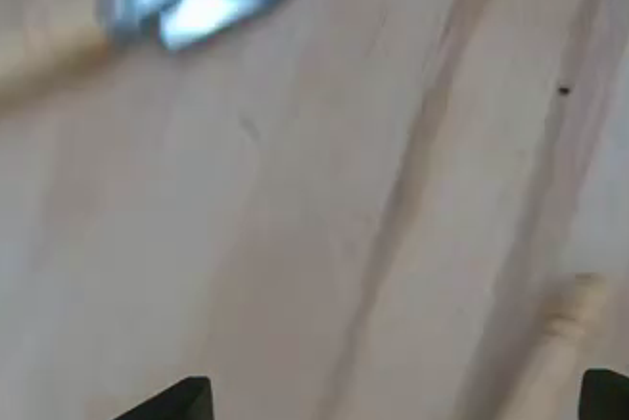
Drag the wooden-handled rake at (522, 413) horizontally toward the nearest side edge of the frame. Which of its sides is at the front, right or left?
Right
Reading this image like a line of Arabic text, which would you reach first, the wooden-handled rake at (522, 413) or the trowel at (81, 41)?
The wooden-handled rake
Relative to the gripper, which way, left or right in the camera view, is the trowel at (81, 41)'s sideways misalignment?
Left
